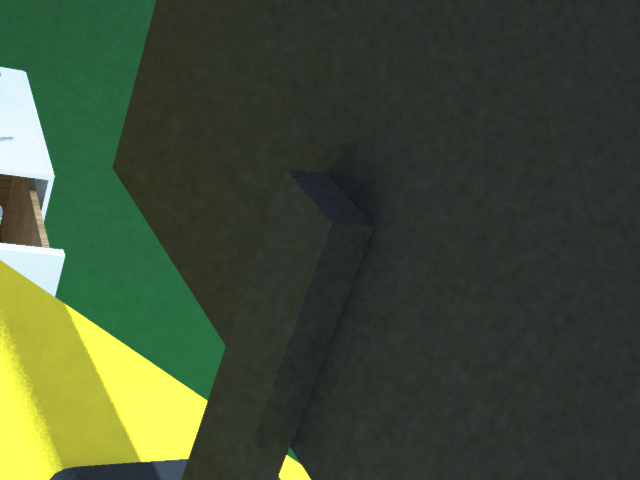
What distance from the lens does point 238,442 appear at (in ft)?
2.072

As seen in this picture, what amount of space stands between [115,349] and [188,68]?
25.6 cm

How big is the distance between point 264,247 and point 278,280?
0.023m

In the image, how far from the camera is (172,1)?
790 millimetres

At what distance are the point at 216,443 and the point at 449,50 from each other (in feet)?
0.872

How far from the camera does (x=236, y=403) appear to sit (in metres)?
0.635

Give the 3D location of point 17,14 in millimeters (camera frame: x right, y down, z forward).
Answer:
(-1111, -828, 4222)

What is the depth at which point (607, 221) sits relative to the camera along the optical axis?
1.452 feet

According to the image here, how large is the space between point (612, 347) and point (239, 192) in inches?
12.32

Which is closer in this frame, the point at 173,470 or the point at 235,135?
the point at 235,135

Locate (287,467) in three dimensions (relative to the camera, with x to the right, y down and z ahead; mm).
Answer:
(-24, 167, 845)

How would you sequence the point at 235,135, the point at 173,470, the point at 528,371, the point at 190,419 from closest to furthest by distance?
the point at 528,371, the point at 235,135, the point at 173,470, the point at 190,419

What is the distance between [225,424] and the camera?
0.645 m

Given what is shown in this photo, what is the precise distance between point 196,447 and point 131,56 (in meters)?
3.680

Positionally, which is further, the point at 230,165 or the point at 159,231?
the point at 159,231

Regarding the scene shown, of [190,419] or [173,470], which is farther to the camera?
[190,419]

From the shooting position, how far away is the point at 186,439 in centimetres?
83.6

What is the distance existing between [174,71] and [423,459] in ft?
1.186

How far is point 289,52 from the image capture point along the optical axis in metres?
0.653

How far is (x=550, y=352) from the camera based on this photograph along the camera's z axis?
46.6 centimetres

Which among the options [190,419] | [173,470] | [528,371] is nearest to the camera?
[528,371]

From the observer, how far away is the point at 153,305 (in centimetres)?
277.3

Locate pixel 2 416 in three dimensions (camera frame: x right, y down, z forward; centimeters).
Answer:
(-21.9, 12.2, 79.5)
